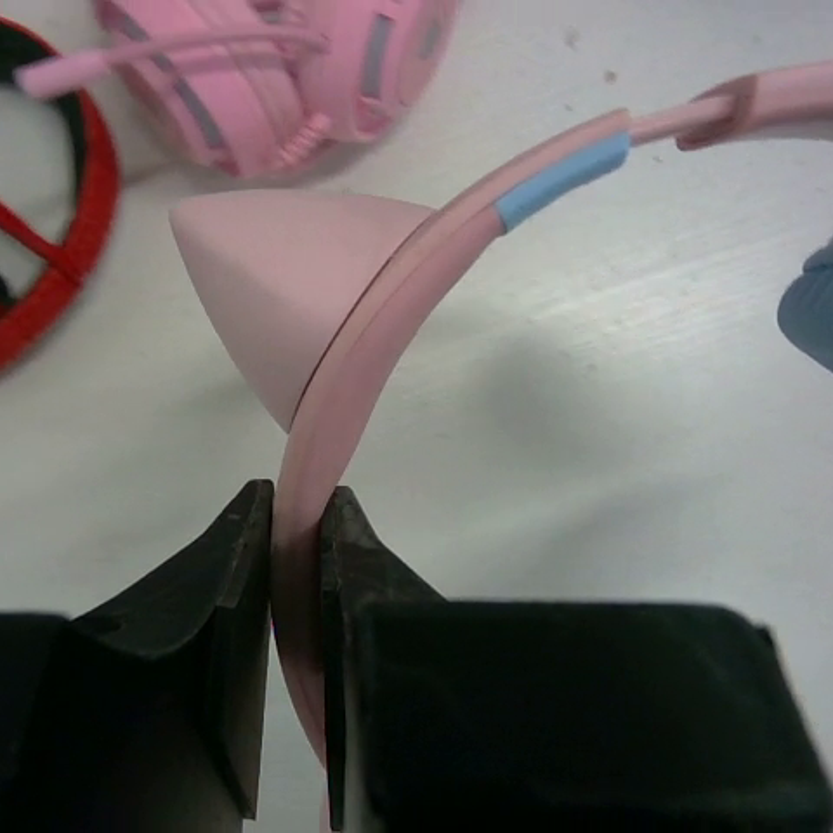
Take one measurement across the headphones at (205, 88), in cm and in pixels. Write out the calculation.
Real span: about 16.6 cm
Edge pixels: (23, 88), (424, 88)
Apparent span = 424 - 23 = 401 px
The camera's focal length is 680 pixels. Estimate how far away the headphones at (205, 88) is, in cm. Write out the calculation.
Depth = focal length * real span / apparent span = 680 * 16.6 / 401 = 28.1 cm
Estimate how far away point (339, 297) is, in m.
0.125
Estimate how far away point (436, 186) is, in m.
0.338
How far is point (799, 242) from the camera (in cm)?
32.2
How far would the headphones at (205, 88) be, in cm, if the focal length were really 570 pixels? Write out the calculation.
Depth = focal length * real span / apparent span = 570 * 16.6 / 401 = 23.6 cm
